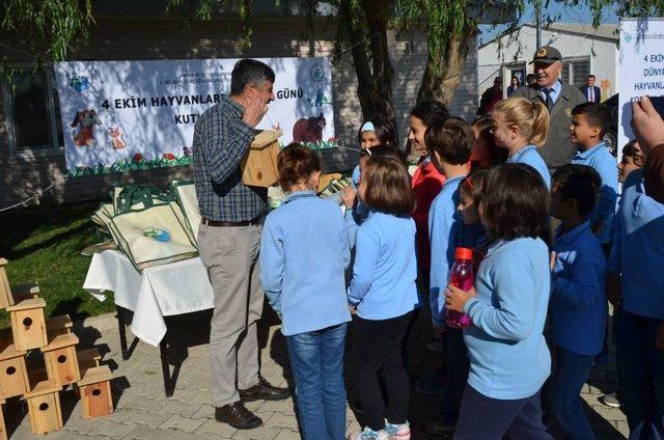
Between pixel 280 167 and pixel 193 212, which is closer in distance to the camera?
pixel 280 167

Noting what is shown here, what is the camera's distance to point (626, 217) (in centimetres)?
308

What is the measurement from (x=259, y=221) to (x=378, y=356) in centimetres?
113

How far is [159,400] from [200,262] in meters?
0.97

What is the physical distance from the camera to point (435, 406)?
13.8ft

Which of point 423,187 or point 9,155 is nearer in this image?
point 423,187

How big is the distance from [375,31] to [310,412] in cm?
575

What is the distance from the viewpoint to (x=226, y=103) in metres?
3.86

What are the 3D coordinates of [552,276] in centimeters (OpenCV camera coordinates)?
(101, 26, 306)

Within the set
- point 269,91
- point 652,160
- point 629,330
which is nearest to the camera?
point 652,160

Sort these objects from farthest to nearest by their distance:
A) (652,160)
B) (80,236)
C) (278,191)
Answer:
(80,236), (278,191), (652,160)

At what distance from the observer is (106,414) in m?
4.29

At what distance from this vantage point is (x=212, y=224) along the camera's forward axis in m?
3.95

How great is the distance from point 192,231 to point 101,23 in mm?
8946

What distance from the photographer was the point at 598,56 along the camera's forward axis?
24484mm

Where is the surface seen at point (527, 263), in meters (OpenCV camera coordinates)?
(0.72, 0.16, 2.48)

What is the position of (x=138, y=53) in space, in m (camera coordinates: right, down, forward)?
(-3.66, -3.15, 12.70)

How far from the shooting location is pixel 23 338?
4.04m

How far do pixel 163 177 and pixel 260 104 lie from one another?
378 inches

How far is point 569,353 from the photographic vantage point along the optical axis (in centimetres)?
307

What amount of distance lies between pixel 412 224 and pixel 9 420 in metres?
2.87

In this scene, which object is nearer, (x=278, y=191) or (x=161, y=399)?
(x=161, y=399)

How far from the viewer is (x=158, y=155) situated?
19.8 feet
